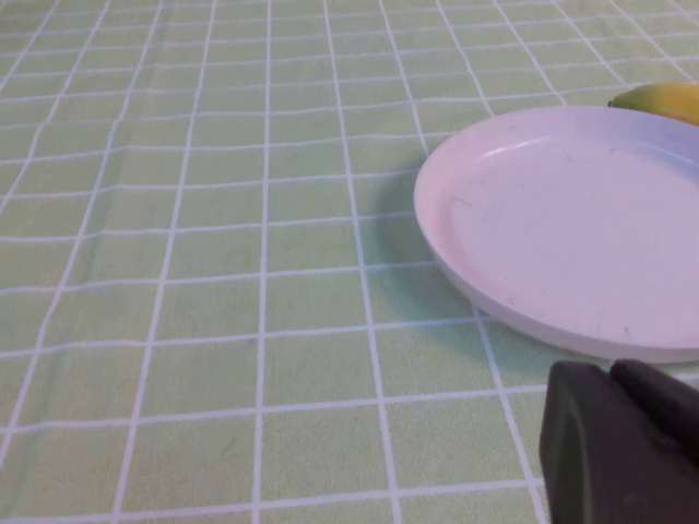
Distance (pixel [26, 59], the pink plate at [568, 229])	43.1 centimetres
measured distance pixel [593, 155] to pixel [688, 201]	5.7 centimetres
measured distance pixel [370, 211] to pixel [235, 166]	9.2 centimetres
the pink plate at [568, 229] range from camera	33.2 centimetres
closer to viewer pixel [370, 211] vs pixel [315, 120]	Pixel [370, 211]
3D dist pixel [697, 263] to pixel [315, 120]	23.8 centimetres
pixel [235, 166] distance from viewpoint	39.2 centimetres
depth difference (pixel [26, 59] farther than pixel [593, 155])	14.3 centimetres
